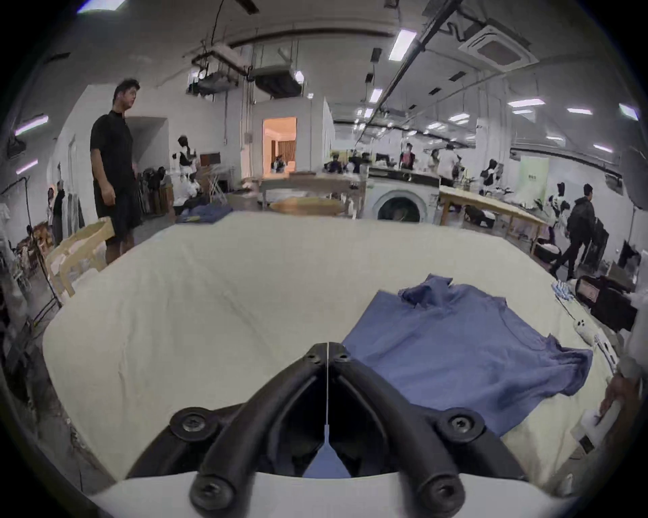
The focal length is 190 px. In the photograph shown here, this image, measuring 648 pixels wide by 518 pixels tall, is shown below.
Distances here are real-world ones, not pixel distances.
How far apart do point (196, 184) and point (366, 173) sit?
320.9 cm

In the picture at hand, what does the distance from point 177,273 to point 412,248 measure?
0.773 metres

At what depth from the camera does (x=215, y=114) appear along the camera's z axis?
4.063 m

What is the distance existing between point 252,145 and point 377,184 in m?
5.794

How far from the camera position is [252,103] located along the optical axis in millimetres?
4551

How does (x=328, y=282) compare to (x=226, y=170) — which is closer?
(x=328, y=282)

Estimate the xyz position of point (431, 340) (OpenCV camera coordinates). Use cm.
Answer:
(18.9, 14.1, 28.5)

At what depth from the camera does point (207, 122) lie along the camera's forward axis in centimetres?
386.9

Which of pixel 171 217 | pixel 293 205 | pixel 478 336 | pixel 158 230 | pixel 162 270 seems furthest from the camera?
pixel 171 217

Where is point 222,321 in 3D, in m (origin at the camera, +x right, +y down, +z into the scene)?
(-0.188, 0.114, 0.312)

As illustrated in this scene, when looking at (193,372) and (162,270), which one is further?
(162,270)

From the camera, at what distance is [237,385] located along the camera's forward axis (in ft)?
0.697

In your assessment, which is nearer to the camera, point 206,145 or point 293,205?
point 293,205

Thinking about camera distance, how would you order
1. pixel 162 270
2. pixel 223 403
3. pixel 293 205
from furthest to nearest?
pixel 293 205 → pixel 162 270 → pixel 223 403

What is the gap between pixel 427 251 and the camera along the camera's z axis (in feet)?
2.128

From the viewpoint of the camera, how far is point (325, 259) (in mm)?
554

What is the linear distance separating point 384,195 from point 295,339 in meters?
1.275

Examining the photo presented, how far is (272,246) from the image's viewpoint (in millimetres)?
614

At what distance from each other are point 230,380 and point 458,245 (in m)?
0.925

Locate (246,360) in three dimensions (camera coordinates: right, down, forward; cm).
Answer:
(-11.8, 15.3, 25.2)

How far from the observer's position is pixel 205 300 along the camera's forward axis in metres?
0.355

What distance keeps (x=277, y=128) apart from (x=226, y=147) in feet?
5.756

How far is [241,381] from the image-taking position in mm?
219
